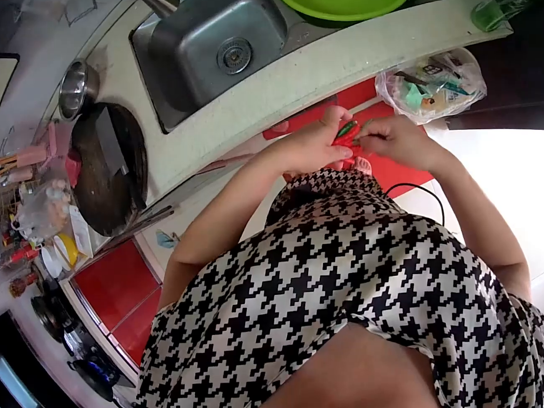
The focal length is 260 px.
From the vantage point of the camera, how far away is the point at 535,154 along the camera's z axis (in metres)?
1.084

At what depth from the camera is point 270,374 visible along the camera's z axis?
0.483 feet

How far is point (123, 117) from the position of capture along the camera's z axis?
533 millimetres

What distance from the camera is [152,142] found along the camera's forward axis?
563mm

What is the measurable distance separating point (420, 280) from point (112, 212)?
2.260ft

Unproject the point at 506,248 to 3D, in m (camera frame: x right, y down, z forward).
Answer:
(0.297, 0.052, 0.220)

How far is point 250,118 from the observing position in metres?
0.492

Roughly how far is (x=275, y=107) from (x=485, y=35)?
19.40 inches

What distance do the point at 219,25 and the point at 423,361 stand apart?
2.823ft

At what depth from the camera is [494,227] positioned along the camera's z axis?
0.754ft

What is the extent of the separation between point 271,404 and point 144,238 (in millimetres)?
1636

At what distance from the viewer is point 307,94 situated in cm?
45.4

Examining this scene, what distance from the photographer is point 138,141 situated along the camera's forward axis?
54.3 cm

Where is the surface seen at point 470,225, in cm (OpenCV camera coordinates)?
(25.1, 2.4, 25.2)

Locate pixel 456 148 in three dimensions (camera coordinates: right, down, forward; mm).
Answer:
(1265, -421, 1413)

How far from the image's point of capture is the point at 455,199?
0.852 feet

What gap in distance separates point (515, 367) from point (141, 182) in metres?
0.703
